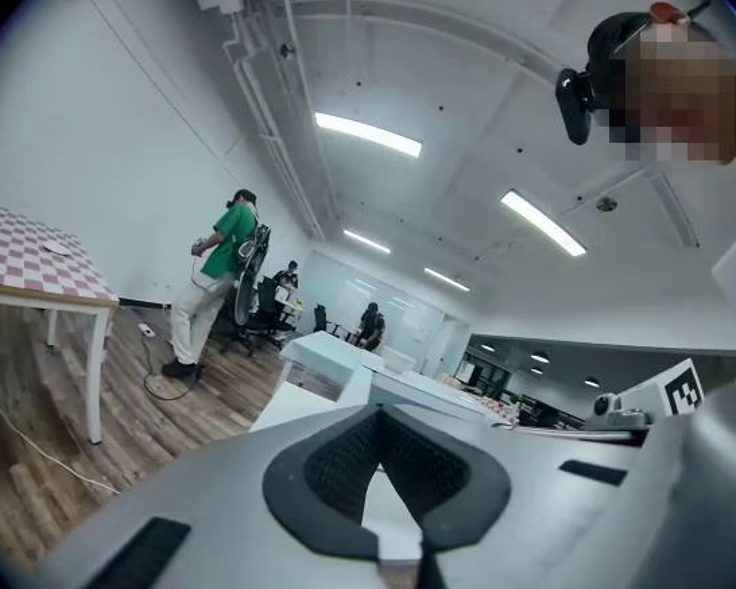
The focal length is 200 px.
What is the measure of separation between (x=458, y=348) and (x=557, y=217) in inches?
151.45

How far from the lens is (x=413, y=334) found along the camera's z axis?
203.98 inches

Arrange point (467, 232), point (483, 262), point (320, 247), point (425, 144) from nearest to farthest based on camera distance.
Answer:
1. point (425, 144)
2. point (467, 232)
3. point (483, 262)
4. point (320, 247)

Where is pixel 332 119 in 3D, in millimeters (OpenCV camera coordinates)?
(-390, -1842, 1770)

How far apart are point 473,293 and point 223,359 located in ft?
19.005

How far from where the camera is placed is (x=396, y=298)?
5.364 meters

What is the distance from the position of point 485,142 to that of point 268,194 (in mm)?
3575

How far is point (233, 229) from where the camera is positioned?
1.438 meters

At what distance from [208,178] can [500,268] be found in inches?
233.44

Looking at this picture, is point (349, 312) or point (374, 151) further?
point (349, 312)

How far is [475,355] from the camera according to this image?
531.0cm

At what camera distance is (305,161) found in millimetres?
3595

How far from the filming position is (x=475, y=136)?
1995 mm

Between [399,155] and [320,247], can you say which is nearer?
[399,155]

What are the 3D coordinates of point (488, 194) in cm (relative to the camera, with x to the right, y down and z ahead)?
(188.9, -161.1, 276.7)

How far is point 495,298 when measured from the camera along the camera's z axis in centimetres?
490.8

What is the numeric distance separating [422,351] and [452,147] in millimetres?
4484

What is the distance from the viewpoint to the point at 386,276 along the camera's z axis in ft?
17.910

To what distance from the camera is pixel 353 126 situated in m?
1.772

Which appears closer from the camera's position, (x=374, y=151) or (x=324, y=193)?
(x=374, y=151)

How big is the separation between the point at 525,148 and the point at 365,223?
4.165m

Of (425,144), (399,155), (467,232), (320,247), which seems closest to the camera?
(425,144)

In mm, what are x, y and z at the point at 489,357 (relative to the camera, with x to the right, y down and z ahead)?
(3605, 1860, 5270)
